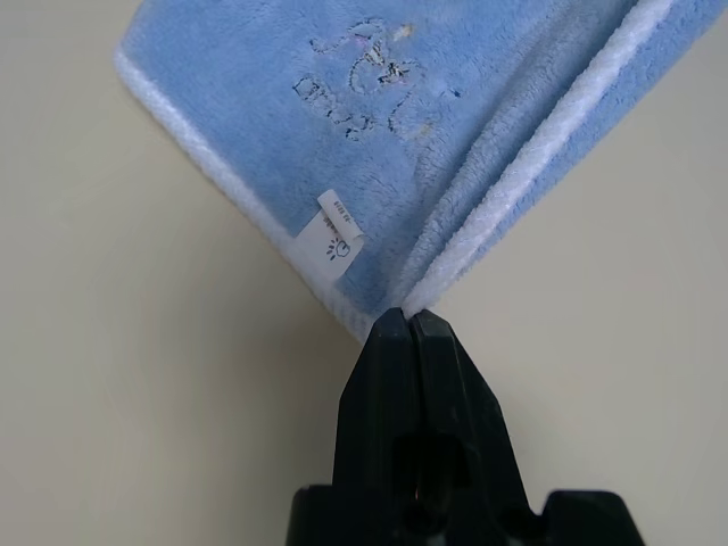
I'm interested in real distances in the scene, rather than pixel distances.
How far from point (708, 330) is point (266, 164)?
17.2 cm

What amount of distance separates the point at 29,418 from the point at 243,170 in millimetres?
128

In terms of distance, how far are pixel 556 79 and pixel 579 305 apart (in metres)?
0.080

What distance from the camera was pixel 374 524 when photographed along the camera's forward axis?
0.057m

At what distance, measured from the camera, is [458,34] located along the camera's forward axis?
0.509ft

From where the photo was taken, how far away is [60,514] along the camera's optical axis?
0.553 ft

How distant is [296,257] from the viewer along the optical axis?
160mm

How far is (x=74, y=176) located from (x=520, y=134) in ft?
0.566

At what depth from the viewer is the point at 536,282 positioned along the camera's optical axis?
0.549ft

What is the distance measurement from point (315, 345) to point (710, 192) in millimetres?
162

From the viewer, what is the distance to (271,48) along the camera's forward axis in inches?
6.34

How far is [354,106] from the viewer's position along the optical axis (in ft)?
0.515

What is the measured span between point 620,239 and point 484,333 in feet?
0.212

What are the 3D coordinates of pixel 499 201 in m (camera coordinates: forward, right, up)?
(0.123, 0.037, 0.021)

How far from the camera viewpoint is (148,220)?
17.7 centimetres

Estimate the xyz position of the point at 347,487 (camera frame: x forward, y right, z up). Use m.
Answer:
(0.061, -0.002, -0.029)

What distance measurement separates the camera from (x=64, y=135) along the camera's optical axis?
184 mm

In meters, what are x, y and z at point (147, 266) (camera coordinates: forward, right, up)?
(0.175, -0.085, 0.004)
